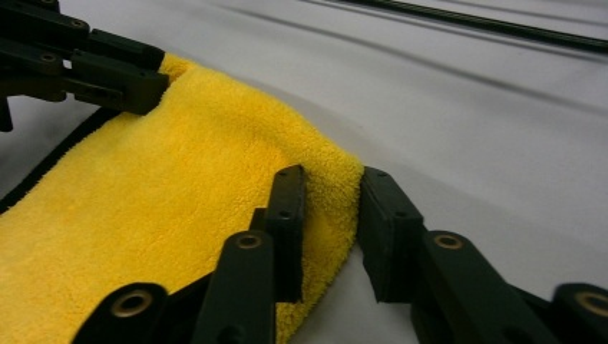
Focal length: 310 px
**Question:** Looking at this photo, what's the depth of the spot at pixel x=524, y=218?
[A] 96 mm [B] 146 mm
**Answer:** A

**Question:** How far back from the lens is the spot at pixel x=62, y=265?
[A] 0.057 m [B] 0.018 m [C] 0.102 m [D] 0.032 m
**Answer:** C

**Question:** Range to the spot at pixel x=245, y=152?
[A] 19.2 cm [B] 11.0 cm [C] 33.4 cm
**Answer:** B

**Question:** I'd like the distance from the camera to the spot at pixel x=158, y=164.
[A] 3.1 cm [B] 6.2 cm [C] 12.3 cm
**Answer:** C

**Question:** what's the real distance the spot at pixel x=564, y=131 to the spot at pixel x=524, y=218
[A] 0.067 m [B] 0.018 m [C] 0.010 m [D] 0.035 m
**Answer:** D

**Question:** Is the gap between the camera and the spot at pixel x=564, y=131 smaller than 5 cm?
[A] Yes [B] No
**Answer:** B

